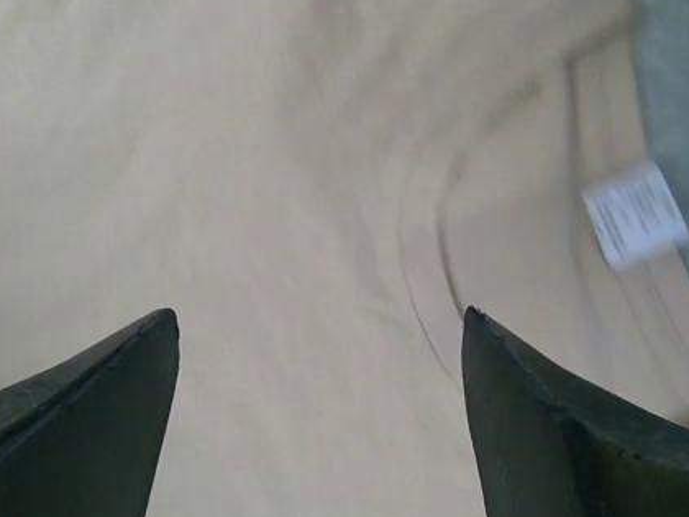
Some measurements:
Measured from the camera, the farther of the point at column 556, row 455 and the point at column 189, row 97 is the point at column 189, row 97.
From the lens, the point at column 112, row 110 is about 0.30 metres away.
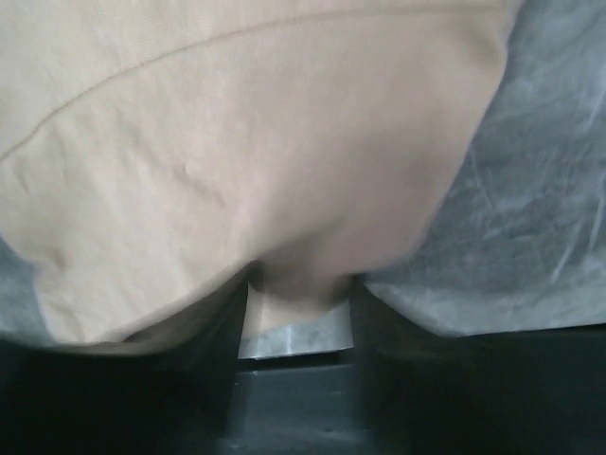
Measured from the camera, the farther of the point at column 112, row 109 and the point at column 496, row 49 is the point at column 112, row 109.
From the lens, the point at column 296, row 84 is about 0.12 metres away.
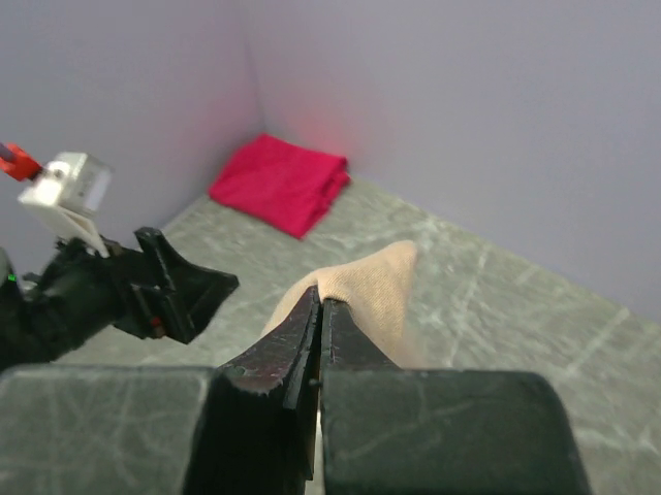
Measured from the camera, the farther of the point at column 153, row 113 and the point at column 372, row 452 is the point at column 153, row 113.
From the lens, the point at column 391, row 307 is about 0.16 metres away.
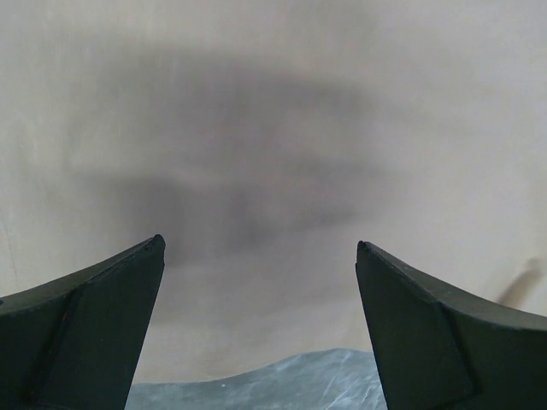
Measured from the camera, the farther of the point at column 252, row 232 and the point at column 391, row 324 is the point at column 252, row 232.
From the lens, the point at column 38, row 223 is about 0.15 metres away.
